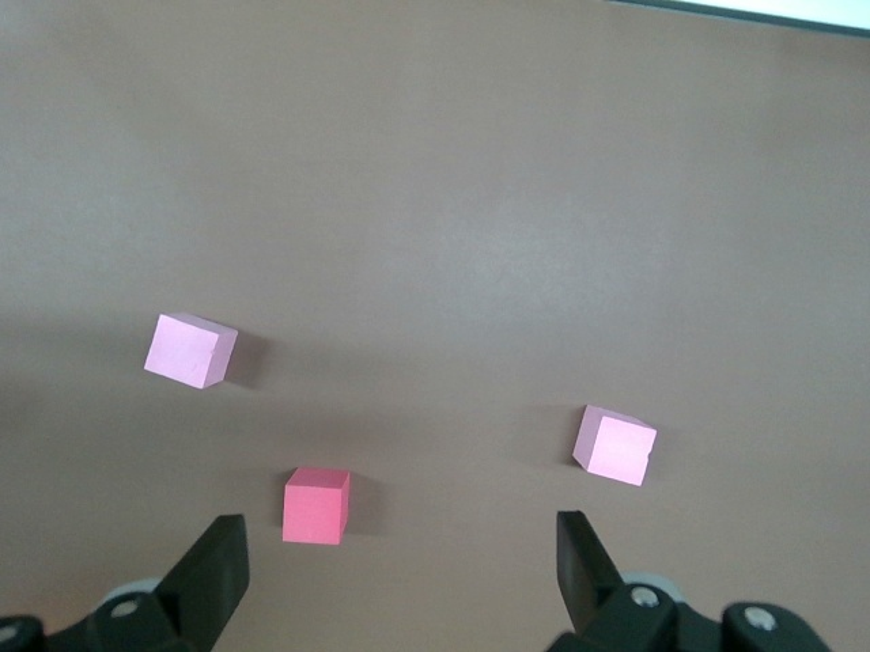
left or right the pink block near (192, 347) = left
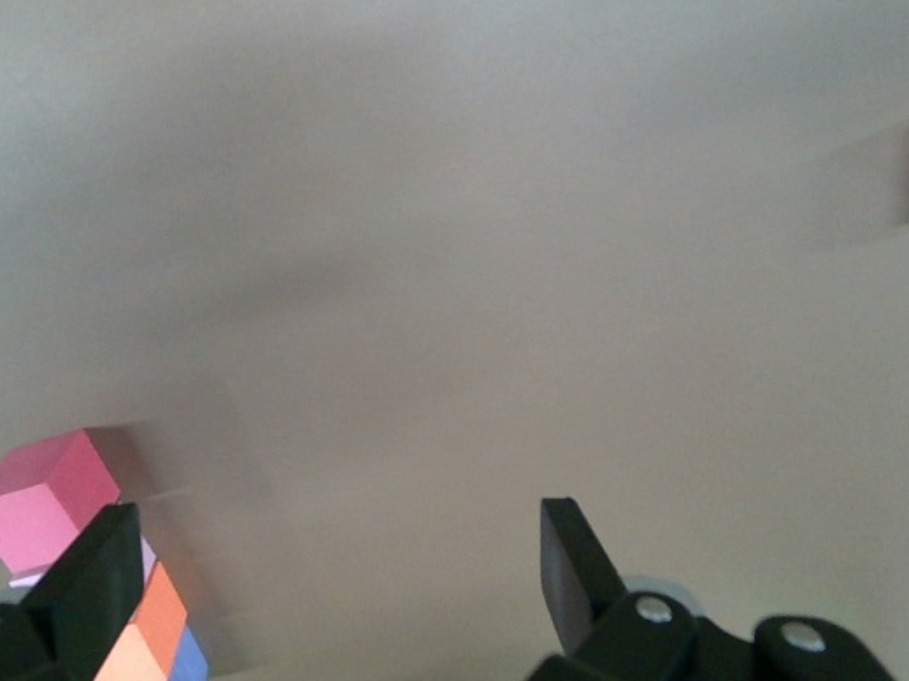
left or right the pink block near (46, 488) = left
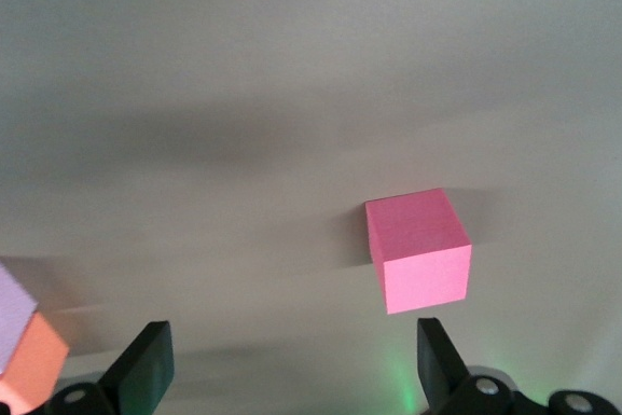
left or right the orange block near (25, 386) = left
